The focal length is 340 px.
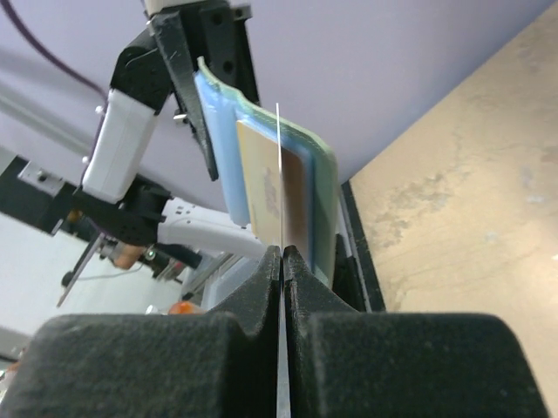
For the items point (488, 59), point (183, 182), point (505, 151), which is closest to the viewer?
point (505, 151)

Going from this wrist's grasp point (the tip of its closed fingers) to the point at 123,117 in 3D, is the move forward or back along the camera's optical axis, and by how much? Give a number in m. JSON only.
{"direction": "forward", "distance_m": 0.249}

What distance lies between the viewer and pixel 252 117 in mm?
165

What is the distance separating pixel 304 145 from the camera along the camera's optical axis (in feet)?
0.47

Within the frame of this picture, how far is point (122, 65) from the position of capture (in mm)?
355

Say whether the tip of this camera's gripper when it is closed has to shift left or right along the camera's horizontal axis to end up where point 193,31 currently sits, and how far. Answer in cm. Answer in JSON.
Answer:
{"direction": "left", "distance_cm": 6.6}

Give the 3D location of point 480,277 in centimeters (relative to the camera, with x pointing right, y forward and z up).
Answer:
(25.1, 43.4, -8.2)

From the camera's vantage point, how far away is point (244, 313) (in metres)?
0.08

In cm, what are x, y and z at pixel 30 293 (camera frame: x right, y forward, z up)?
(-183.7, 243.6, -57.3)

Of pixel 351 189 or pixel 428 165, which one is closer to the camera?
pixel 428 165

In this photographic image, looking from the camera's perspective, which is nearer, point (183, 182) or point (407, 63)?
point (407, 63)

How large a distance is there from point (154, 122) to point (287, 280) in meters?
0.37

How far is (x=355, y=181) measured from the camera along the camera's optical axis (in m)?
0.78

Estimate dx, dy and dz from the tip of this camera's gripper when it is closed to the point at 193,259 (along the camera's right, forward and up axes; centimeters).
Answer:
(-38.5, 130.6, -17.7)

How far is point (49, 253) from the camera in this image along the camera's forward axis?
2.63 meters

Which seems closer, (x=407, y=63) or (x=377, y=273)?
(x=377, y=273)

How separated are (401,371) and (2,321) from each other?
3.04 metres

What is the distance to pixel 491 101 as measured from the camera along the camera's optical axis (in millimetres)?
574

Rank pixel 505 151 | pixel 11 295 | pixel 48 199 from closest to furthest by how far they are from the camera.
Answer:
pixel 505 151 < pixel 48 199 < pixel 11 295

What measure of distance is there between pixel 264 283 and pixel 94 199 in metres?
0.46

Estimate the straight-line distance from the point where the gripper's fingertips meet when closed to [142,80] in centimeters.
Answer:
31.2

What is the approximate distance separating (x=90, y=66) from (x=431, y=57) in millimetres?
668

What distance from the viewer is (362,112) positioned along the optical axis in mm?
737

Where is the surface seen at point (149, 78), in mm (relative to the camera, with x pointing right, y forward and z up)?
(-147, 368, 146)

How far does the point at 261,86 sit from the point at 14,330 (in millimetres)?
2621

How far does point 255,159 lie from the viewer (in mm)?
175

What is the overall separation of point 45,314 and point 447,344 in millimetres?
3050
